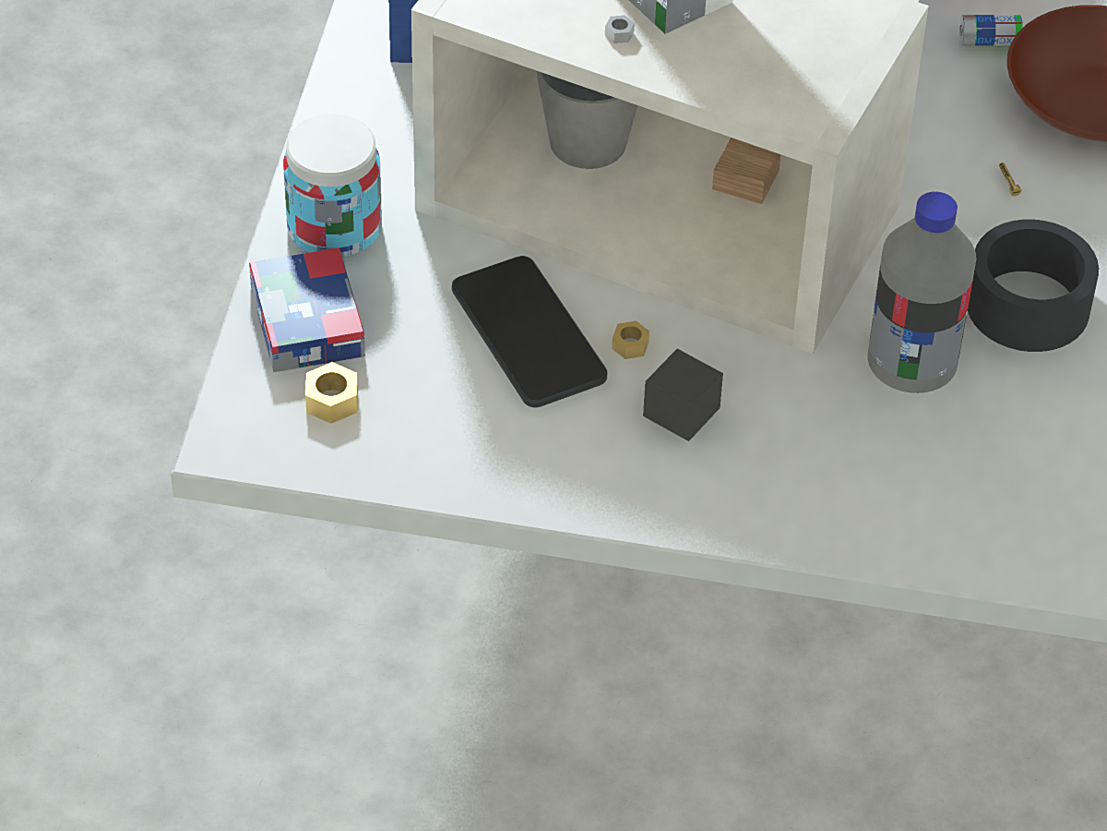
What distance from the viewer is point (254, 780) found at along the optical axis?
312.1cm

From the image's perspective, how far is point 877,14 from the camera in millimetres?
2375

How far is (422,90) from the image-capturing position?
7.955 feet

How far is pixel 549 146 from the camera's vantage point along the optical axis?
2.55 meters

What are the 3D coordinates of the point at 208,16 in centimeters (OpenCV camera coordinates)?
(-42.5, -49.0, 386.4)

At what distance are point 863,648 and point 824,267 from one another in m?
0.96

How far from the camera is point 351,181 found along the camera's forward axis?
7.972 ft

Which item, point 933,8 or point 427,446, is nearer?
point 427,446

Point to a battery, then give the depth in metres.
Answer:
(989, 30), 2.651 metres

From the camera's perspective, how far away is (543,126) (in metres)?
2.57

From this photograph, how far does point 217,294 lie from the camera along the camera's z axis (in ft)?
11.67

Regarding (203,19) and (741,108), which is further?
(203,19)

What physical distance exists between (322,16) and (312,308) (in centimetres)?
151.4

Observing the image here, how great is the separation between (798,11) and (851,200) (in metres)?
0.15

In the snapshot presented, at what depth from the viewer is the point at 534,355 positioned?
95.06 inches

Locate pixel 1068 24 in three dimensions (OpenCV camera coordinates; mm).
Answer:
(435, -330, 2656)

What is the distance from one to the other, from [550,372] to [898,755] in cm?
91.1

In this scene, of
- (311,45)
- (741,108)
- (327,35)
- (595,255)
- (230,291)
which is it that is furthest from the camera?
(311,45)
